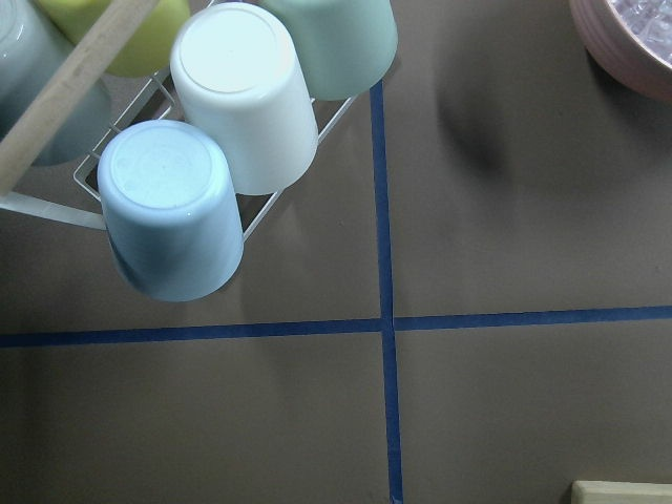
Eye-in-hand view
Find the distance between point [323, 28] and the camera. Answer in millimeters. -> 244 mm
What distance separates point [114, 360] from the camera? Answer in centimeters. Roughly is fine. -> 37 cm
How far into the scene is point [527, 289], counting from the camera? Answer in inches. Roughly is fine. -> 14 in
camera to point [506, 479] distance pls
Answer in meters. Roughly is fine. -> 0.36 m
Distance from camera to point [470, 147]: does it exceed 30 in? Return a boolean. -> false
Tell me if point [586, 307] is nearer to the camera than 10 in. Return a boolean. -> false
